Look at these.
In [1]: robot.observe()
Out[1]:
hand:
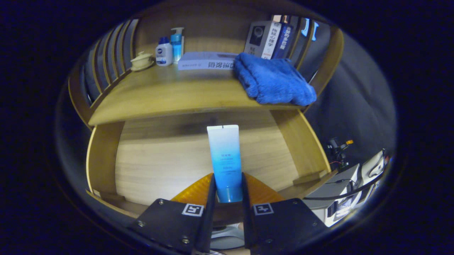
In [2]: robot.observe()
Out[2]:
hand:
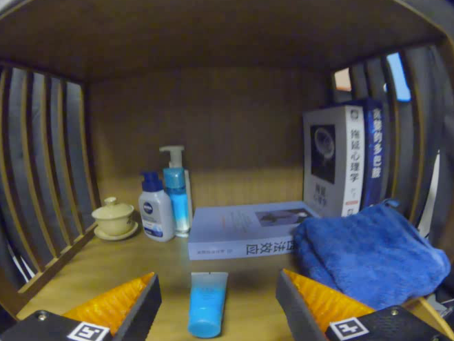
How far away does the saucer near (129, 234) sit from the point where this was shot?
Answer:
0.367 m, roughly.
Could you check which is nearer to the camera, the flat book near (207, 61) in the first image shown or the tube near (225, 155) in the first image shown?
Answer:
The tube sits closer.
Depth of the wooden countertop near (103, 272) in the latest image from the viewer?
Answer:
Its depth is about 0.256 m.
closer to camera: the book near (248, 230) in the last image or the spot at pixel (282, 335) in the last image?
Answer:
the spot at pixel (282, 335) in the last image
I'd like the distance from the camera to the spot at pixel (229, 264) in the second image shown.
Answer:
Estimated at 0.286 m.
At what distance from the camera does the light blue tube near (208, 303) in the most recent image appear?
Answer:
About 0.176 m.
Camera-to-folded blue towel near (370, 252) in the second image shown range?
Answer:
Its depth is about 0.194 m.
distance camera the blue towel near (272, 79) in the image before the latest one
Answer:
I'd say 0.172 m.
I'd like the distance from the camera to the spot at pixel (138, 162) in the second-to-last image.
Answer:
The spot at pixel (138, 162) in the second-to-last image sits about 0.206 m away.
